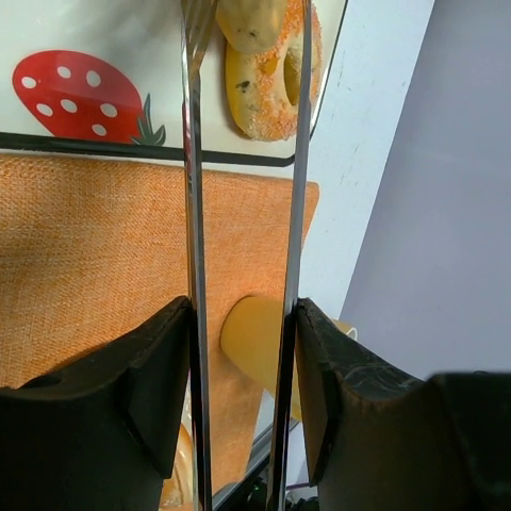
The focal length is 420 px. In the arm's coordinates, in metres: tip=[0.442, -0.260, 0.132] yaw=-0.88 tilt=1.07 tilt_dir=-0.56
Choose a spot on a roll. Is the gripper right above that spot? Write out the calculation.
Roll: at (257, 21)
Spot straight below the gripper: (66, 236)
Offset right in the image ≈ 0.110 m
Offset up in the image ≈ 0.079 m
Image right, in the arm's axes = (cos(yaw), sin(yaw)) = (cos(-0.88), sin(-0.88)) = (0.637, -0.771)
Image up, in the arm's axes = (-sin(yaw), cos(yaw)) = (0.771, 0.637)
Move = offset right * image right + offset up * image up = 0.110 * (0.637, -0.771) + 0.079 * (0.771, 0.637) = (0.131, -0.034) m
Target = tip + move = (0.442, -0.260) + (0.131, -0.034) = (0.573, -0.294) m
Distance to move = sqrt(0.131^2 + (-0.034)^2) = 0.135 m
Lined up (within 0.02 m)? 0.135 >= 0.02, so no
